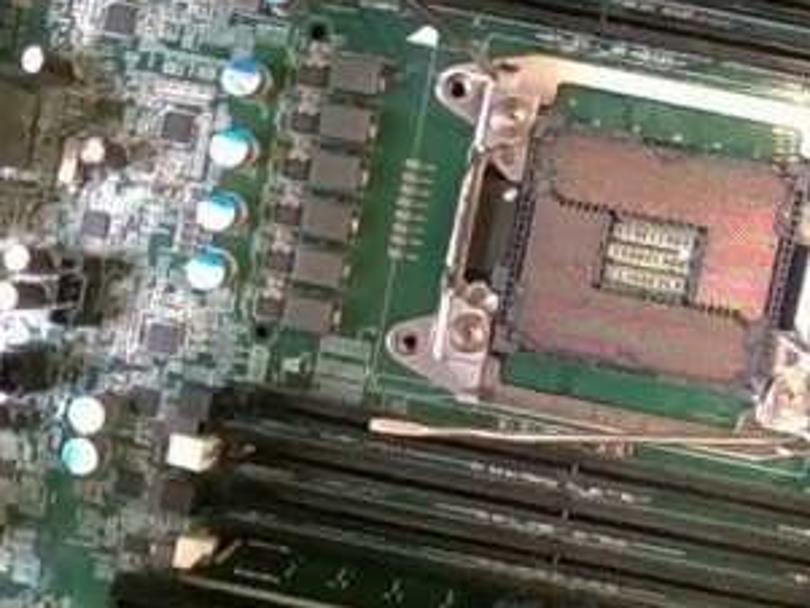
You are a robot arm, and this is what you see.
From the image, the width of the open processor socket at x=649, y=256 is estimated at 5.9 cm.
